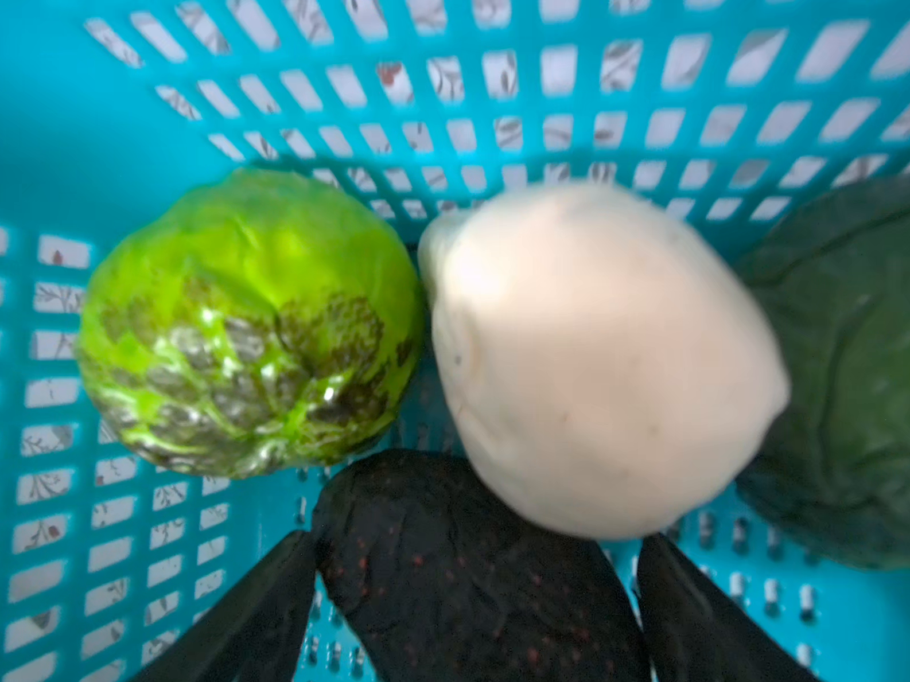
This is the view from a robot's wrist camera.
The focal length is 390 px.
Toward which side of the image, left or right, must the light green fruit at x=246, y=322 move to be horizontally centred?
Answer: right
In terms of the image's left and right, which way does the dark green fruit at x=907, y=369 go to reach the black fruit at x=467, y=584?
Answer: left
The dark green fruit at x=907, y=369 is the goal: which vertical direction on screen gets the black fruit at x=467, y=584 there?
Answer: up
Which direction in the image, down or up, should the light green fruit at x=246, y=322 be moved toward the black fruit at x=467, y=584?
Answer: down
